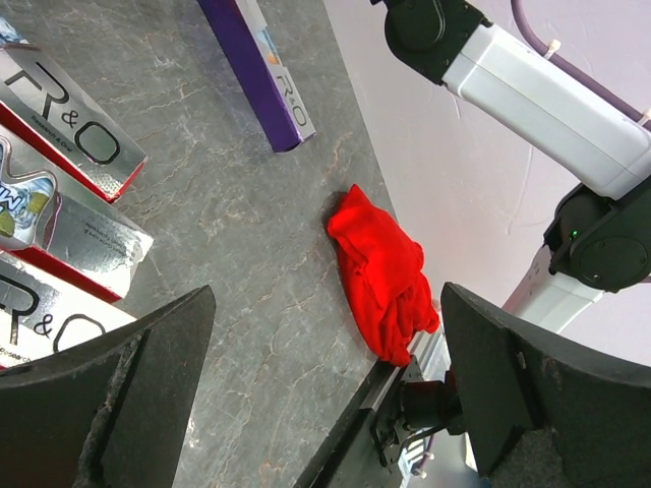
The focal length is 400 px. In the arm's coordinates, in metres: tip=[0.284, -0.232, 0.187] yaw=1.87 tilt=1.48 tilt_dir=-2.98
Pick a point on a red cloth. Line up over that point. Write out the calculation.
Red cloth: pixel (380, 261)
Going straight down, the gripper lands at: (83, 364)
Error right in the picture ≈ 0.315 m
Error up in the picture ≈ 0.194 m
Picture right, in the arm's axes = (cos(yaw), sin(yaw)) = (cos(1.87), sin(1.87)) = (-0.295, 0.956)
Picture up, in the arm's axes = (-sin(yaw), cos(yaw)) = (-0.956, -0.295)
Move = error right × picture right + error up × picture up = 0.315 × (-0.295, 0.956) + 0.194 × (-0.956, -0.295) = (-0.278, 0.244) m
Target = tip + move = (0.284, -0.232) + (-0.278, 0.244) = (0.006, 0.012) m
Distance to move = √((-0.278)² + 0.244²) = 0.370 m
Lined up already (within 0.02 m)? 0.370 ≥ 0.02, so no
